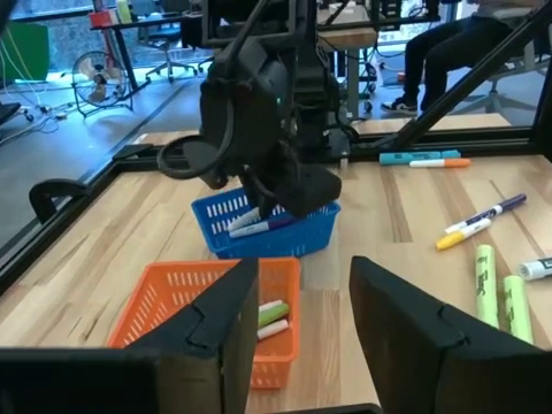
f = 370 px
**Question:** Estimate the depth separation of the spot at pixel (108,154) relative to the spot at pixel (115,314). I need it in metres. Round it.
**Answer:** The gap is 2.64 metres.

**Question:** Estimate the depth separation of the spot at pixel (83,123) relative to the spot at pixel (291,280). I need it in metres. Round it.
**Answer:** The gap is 3.44 metres.

**Question:** Estimate the depth separation of the spot at pixel (46,165) relative to the spot at pixel (462,320). I need it in metres. Round it.
**Answer:** The gap is 2.94 metres.

**Question:** depth from camera for the spot at pixel (184,199)
I need it in metres. Round it.
**Answer:** I'd say 0.59 metres.

**Question:** The spot at pixel (108,154) to the spot at pixel (291,280), how far (metres)? Round it.
**Answer:** They're about 3.06 metres apart.

